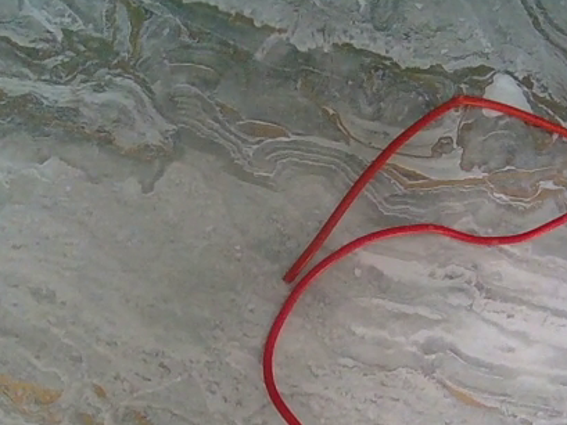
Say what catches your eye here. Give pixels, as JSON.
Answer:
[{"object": "red cable", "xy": [481, 238]}]

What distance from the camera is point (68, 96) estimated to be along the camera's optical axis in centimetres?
17.9

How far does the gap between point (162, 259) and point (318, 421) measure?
72 millimetres

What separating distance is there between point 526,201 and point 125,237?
142 millimetres

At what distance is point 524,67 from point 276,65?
0.097m

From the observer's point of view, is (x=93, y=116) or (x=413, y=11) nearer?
(x=93, y=116)

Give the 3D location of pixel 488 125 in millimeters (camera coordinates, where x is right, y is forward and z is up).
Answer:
(77, 200, 33)

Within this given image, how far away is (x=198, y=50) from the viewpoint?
0.615 ft

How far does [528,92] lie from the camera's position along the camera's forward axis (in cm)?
20.5

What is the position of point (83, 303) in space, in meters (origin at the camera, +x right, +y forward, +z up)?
(-0.059, 0.169, -0.028)

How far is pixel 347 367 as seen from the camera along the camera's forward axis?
0.177 m

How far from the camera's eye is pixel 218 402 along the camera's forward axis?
170 mm

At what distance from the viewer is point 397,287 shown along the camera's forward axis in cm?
18.4

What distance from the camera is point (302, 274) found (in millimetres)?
180

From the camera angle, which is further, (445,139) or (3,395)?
(445,139)

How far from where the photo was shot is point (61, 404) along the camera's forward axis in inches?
6.43

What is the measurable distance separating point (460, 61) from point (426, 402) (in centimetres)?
12.5
